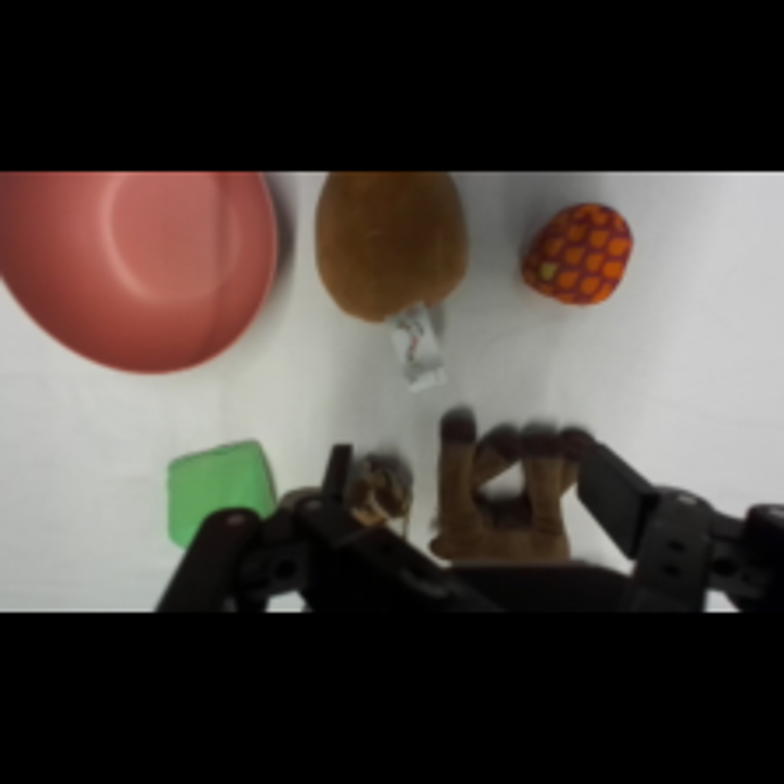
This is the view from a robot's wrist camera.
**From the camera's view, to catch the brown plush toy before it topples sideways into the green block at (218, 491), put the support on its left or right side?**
left

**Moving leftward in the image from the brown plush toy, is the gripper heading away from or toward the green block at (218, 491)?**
toward

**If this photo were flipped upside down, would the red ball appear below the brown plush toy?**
yes

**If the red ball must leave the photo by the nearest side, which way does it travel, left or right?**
right

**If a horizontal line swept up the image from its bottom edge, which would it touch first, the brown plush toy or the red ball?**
the brown plush toy

